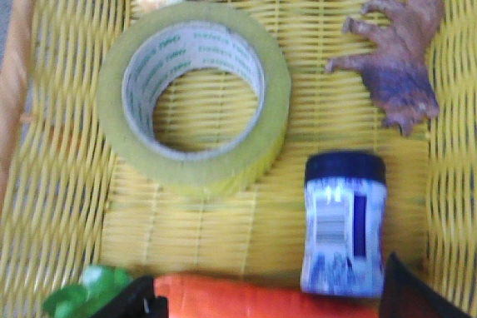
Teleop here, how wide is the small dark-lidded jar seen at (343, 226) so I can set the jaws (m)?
0.043m.
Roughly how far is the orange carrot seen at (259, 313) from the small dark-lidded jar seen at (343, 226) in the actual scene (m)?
0.067m.
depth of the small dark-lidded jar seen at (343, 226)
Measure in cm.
22.4cm.
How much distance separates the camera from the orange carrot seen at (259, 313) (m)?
0.227m.
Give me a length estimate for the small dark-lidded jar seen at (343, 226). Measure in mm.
80mm.
